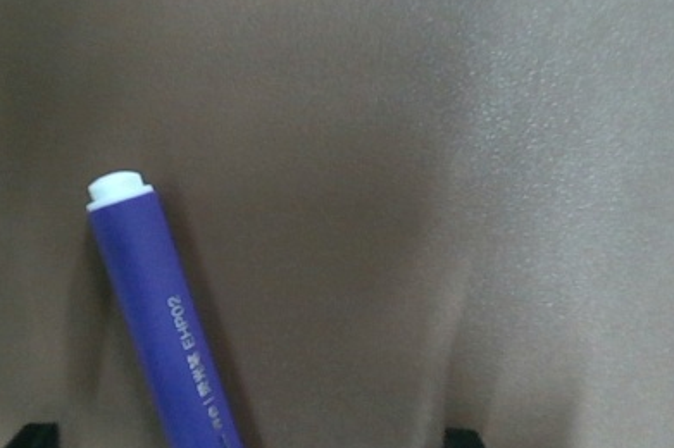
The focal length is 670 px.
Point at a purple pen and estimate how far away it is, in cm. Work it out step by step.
Position in the image: (126, 211)
Edges: (155, 401), (219, 379)
Span in pixels = √((219 - 155)² + (401 - 379)²) = 68 px
Real span ≈ 1.5 cm
Depth = focal length · real span / span in pixels = 670 · 1.5 / 68 = 14.8 cm
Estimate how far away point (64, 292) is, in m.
0.15
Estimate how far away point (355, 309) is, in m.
0.15
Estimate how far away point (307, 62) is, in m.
0.14
